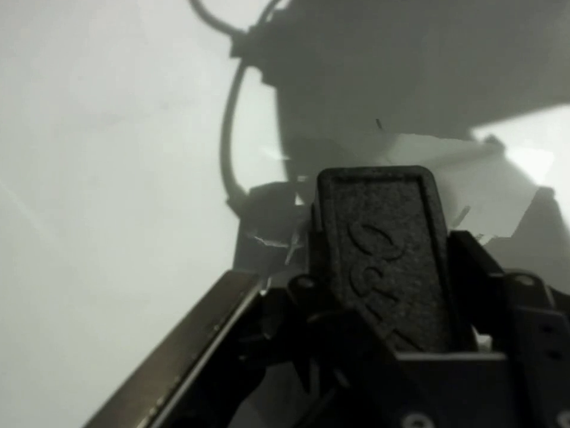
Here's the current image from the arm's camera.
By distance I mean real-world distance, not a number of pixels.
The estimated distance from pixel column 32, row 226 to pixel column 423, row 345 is 18 cm.
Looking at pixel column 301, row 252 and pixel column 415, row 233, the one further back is pixel column 301, row 252.
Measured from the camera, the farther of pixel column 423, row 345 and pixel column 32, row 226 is pixel column 32, row 226.
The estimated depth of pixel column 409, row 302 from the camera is 14 cm.
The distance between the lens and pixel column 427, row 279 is 15 cm.
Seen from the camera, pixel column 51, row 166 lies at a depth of 22 cm.
